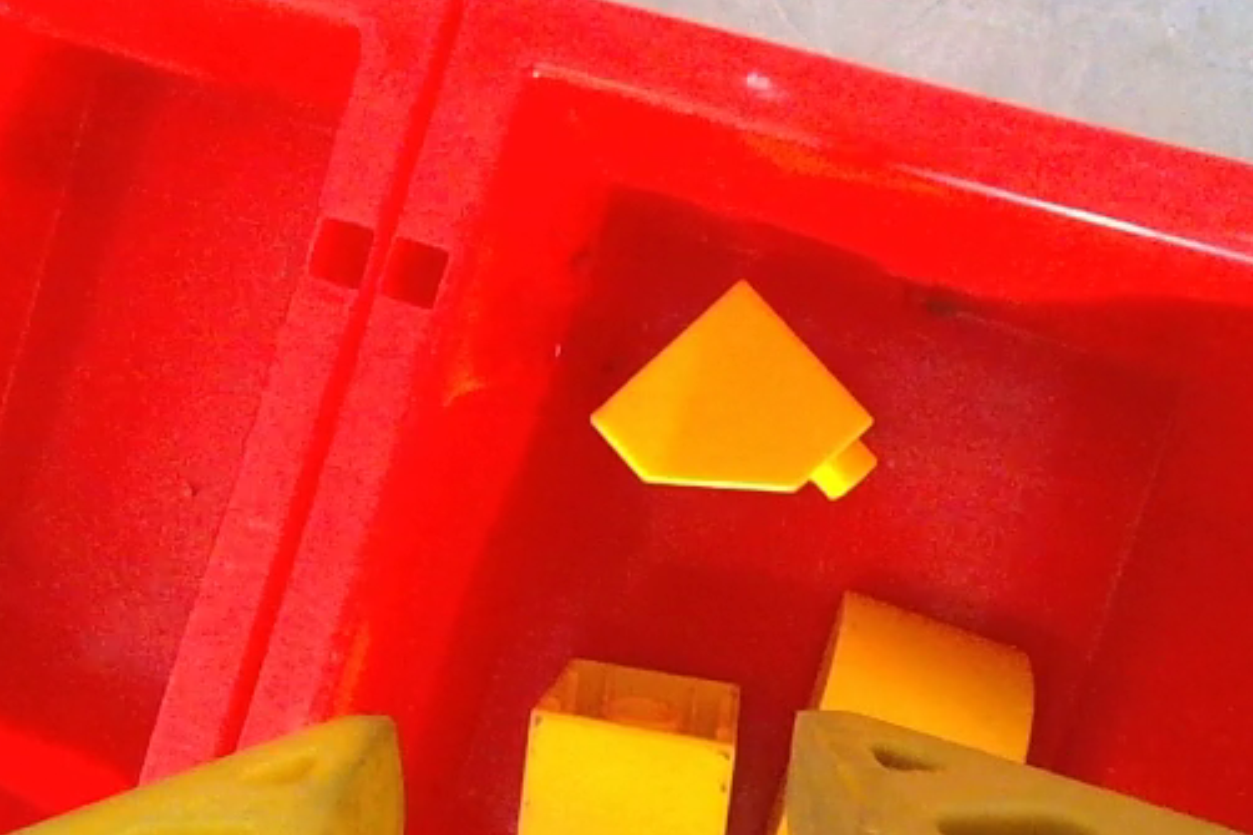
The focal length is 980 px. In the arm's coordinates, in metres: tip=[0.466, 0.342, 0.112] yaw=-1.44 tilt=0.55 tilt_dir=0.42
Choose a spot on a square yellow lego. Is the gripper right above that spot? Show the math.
Square yellow lego: at (626, 821)
Going straight down, the gripper lands at: (674, 619)
Gap right in the image ≈ -0.005 m
Gap up in the image ≈ -0.026 m
Image right, in the arm's axes = (cos(yaw), sin(yaw)) = (cos(-1.44), sin(-1.44)) = (0.130, -0.991)
Image up, in the arm's axes = (-sin(yaw), cos(yaw)) = (0.991, 0.130)
Move = gap right · image right + gap up · image up = -0.005 · (0.130, -0.991) + (-0.026) · (0.991, 0.130) = (-0.026, 0.002) m
Target = tip + move = (0.466, 0.342) + (-0.026, 0.002) = (0.440, 0.344) m
Distance to move = √((-0.026)² + 0.002²) = 0.026 m
Lined up (within 0.02 m)? 0.026 ≥ 0.02, so no
